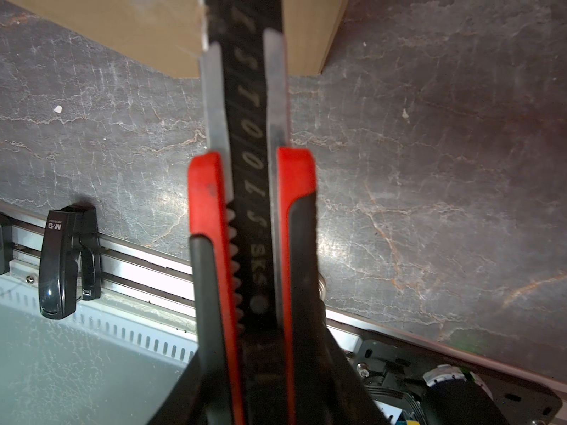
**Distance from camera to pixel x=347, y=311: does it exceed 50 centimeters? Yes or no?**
No.

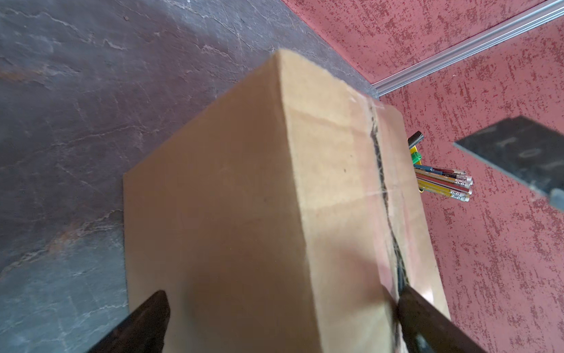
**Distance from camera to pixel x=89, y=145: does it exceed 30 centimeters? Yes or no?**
No.

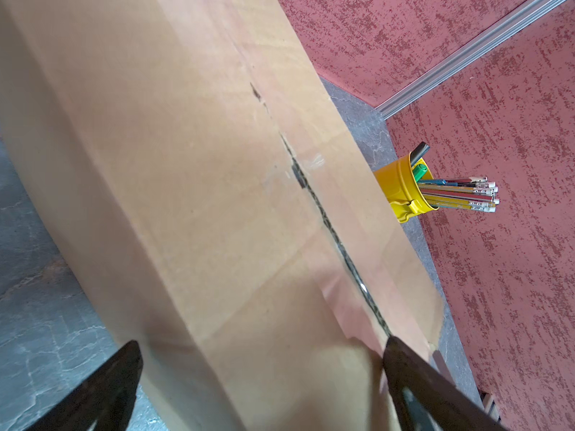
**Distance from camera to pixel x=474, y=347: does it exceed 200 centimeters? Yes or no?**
No.

